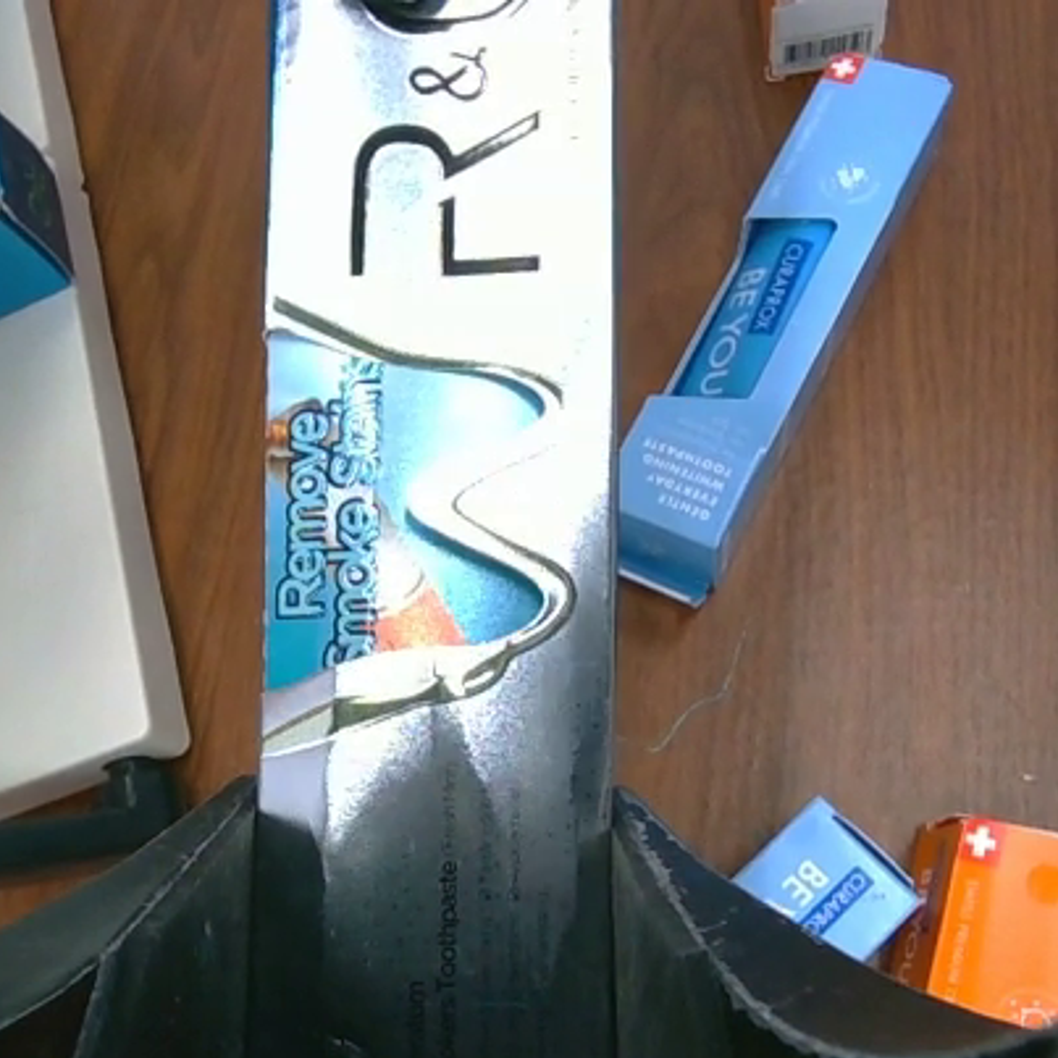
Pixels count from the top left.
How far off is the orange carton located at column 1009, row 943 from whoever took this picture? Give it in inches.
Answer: 8.7in
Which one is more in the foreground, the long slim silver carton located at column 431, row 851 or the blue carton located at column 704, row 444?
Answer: the long slim silver carton
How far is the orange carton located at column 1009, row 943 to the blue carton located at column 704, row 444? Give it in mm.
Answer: 140mm
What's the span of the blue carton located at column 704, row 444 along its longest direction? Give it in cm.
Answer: 16.9cm
